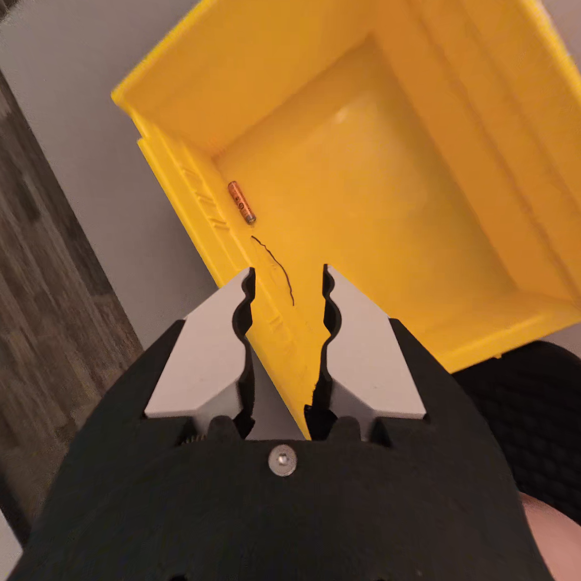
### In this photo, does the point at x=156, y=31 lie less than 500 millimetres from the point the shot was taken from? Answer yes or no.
yes

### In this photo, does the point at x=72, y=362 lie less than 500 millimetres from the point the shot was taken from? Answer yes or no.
no

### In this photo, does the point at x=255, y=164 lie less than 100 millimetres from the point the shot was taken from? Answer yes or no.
no

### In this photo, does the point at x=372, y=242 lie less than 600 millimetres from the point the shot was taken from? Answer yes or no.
yes

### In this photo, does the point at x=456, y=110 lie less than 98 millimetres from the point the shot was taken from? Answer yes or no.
no

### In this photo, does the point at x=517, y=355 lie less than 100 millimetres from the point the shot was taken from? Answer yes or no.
no

